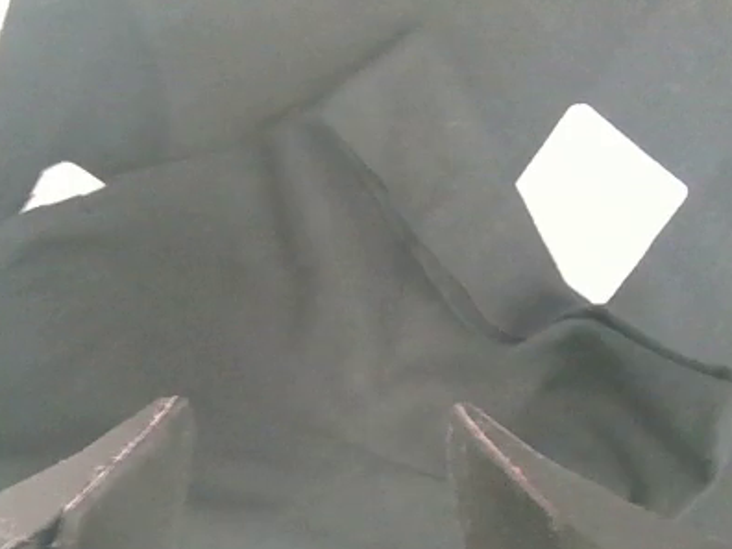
**Question:** Which half of the picture would contain the small white label at (x=599, y=200), left or right, after a flip that keeps the left and right edges where they are?
[a] left
[b] right
**Answer:** [b]

**Question:** If you stood beside the camera facing the same way as the lens, which side is the small white label at (x=599, y=200) on, left or right?
[a] left
[b] right
**Answer:** [b]

